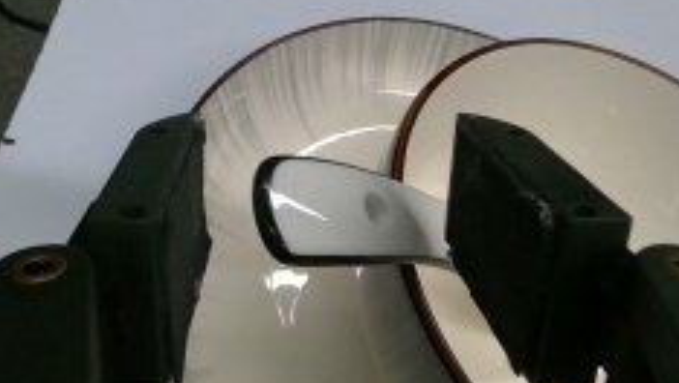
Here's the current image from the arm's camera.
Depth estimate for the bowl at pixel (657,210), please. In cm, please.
About 18 centimetres.
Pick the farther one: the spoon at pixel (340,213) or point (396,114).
Point (396,114) is the more distant one.
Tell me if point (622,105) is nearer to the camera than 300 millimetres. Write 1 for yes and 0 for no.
1
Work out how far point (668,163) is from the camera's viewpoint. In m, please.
0.17 metres from the camera.
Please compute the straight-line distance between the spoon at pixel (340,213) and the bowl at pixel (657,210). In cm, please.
I'd say 11 centimetres.
